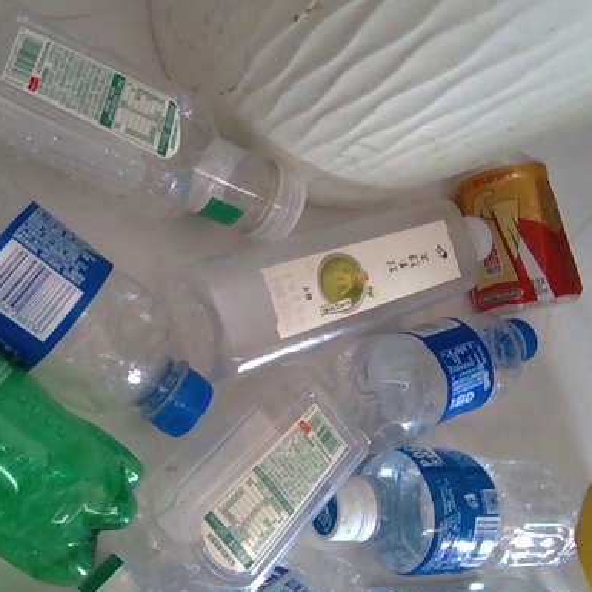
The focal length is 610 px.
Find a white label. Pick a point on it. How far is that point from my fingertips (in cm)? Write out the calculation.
Where the fingertips would meet: pixel (274, 516), depth: about 9.4 cm
White label: pixel (322, 288), depth: about 28.4 cm
Forward = object depth - fingertip depth = 28.4 - 9.4 = 19.0 cm
Right of the fingertips: about 2.6 cm
Down from the fingertips: about -3.6 cm
Total distance = sqrt(forward^2 + right^2 + down^2) = sqrt(19.0^2 + 2.6^2 + (-3.6)^2) = 19.5 cm
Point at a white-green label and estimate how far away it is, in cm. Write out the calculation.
Location: (49, 69)
Edges: (11, 52), (178, 133)
Size in pixels = sqrt((178 - 11)^2 + (133 - 52)^2) = 186 px
Physical size: about 7.2 cm
Depth = focal length * physical size / size in pixels = 610 * 7.2 / 186 = 23.6 cm
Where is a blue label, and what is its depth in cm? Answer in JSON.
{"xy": [39, 276], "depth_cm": 22.5}
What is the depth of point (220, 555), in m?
0.236
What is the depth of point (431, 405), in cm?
29.9
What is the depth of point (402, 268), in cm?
31.0
